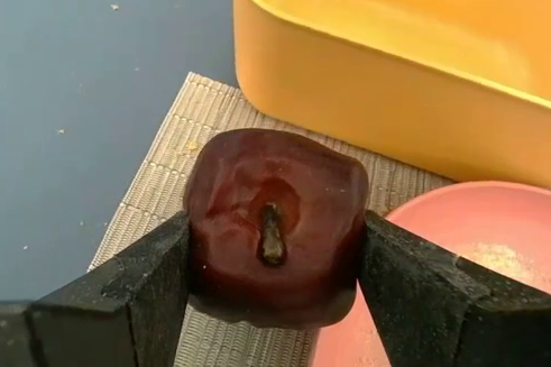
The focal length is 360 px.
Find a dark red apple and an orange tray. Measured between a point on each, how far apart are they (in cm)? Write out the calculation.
Dark red apple: at (273, 238), depth: about 9.4 cm
Orange tray: at (407, 88), depth: about 13.7 cm
Difference across the image: about 7.3 cm
Depth difference = 13.7 - 9.4 = 4.3 cm
Distance = sqrt(difference across the image^2 + depth difference^2) = sqrt(7.3^2 + 4.3^2) = 8.5 cm
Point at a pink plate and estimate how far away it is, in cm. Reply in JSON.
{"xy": [492, 245], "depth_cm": 17.2}
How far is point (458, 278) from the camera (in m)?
0.066
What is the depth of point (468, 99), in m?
0.133
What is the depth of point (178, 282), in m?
0.087
